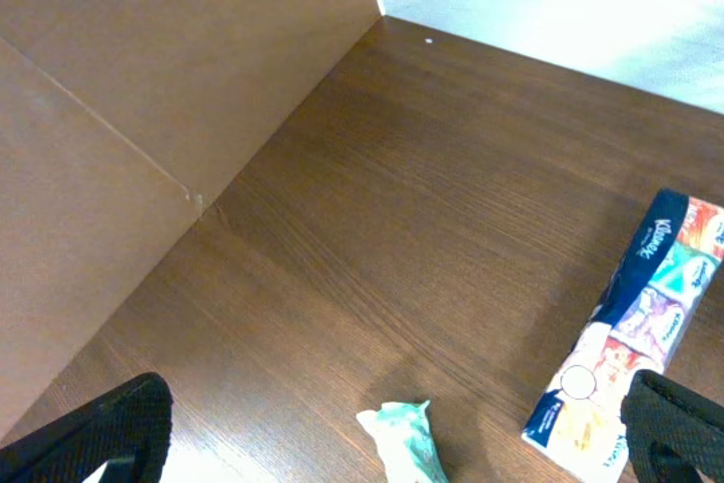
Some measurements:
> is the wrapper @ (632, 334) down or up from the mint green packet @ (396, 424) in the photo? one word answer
Up
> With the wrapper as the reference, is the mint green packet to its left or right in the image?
Left
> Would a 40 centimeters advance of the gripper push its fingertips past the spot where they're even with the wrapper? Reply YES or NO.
YES
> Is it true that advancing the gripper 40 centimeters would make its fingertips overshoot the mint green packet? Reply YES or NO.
YES
